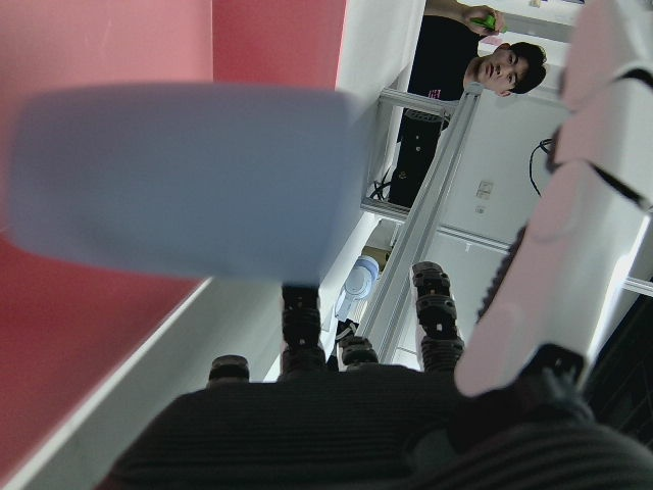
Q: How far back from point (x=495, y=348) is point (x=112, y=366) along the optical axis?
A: approximately 115 millimetres
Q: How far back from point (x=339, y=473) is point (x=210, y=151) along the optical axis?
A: approximately 71 millimetres
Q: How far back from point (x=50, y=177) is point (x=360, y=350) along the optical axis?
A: approximately 51 millimetres
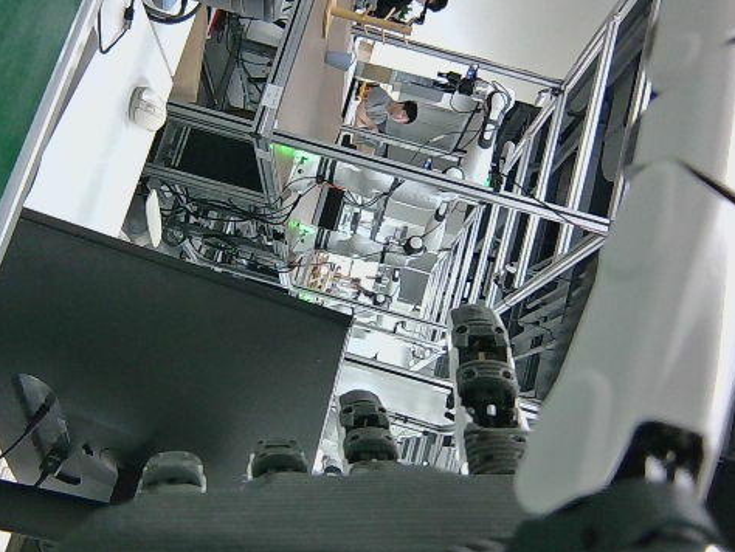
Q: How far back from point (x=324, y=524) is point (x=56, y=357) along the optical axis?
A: approximately 454 millimetres
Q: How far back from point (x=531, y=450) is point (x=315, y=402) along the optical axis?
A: approximately 426 millimetres
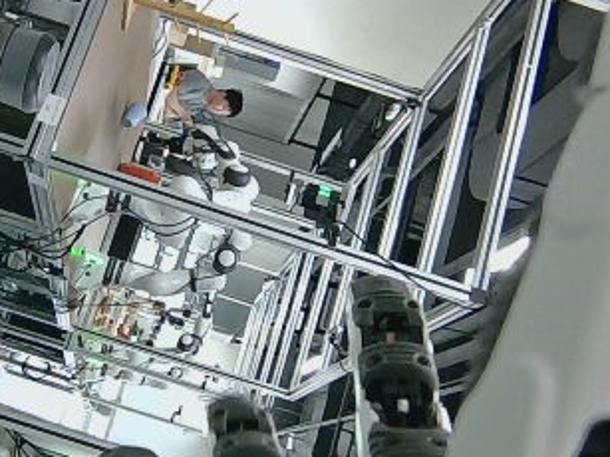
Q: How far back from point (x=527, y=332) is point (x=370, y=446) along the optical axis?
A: approximately 116 millimetres
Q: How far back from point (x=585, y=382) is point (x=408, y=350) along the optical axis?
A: approximately 129 millimetres
